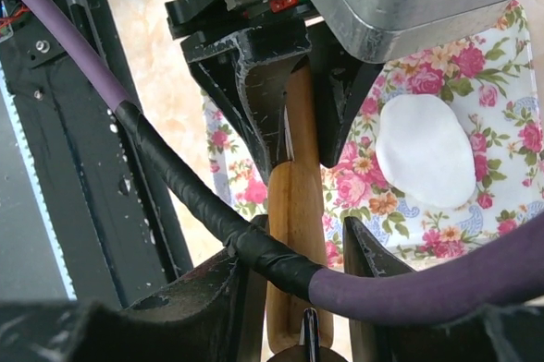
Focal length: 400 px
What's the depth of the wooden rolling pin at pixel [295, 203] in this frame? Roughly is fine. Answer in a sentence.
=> Its depth is about 17 cm.
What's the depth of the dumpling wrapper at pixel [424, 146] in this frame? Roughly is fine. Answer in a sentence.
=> Its depth is about 34 cm.
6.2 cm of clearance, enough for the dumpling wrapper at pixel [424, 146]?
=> no
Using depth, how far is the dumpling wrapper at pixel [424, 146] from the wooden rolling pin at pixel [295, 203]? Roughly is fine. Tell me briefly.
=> About 20 cm.
